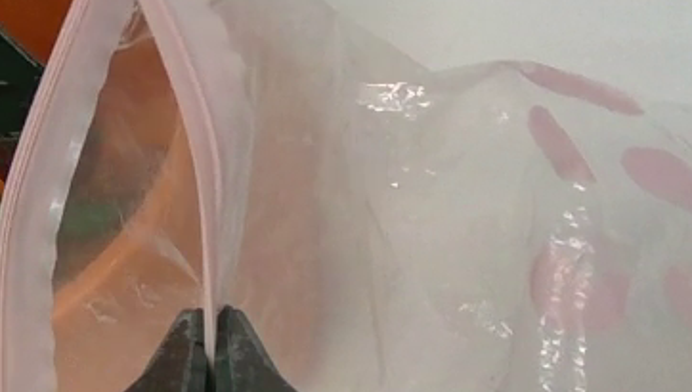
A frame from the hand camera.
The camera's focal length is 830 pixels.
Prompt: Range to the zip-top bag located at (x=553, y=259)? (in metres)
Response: Somewhere near 0.372 m.

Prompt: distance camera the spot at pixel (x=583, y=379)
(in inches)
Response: Depth: 13.5 in.

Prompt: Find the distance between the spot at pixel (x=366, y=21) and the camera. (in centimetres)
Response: The depth is 53.4 cm.

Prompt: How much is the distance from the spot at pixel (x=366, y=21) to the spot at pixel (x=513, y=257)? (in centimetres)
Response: My estimate is 21.8 cm.

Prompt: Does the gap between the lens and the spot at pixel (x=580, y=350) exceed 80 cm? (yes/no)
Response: no

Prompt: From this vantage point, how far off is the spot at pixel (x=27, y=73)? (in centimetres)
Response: Close to 34.4 cm.

